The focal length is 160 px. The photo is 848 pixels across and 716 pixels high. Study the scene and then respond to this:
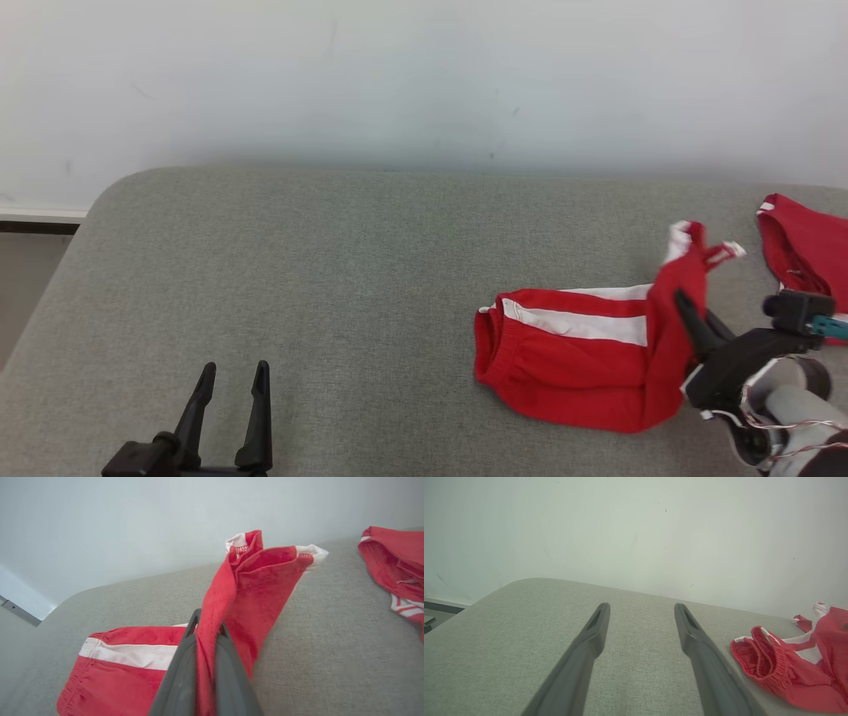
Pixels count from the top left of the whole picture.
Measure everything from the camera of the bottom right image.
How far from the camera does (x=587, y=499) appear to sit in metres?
0.519

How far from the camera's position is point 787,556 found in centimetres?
62.1

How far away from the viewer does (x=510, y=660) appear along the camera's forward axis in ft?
0.687

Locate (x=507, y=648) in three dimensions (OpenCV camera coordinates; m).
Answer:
(-0.188, 0.066, 0.225)

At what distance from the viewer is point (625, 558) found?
1.999ft

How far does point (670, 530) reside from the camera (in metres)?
0.569

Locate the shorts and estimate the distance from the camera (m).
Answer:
(788, 669), 0.221 m

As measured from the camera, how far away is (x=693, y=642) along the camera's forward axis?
8.2 cm

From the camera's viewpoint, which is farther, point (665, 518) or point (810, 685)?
point (665, 518)

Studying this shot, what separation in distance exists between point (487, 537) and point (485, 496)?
5.35 inches

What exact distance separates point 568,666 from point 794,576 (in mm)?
943

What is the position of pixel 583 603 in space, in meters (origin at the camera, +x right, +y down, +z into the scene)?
(-0.120, -0.001, 0.360)

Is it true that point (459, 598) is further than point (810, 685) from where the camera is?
Yes

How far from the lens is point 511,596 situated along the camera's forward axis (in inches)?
13.66

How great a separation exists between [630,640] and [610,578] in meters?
0.409

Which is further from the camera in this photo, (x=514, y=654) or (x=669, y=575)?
(x=669, y=575)

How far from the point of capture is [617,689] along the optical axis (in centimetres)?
20.5

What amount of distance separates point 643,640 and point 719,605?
1.839 feet
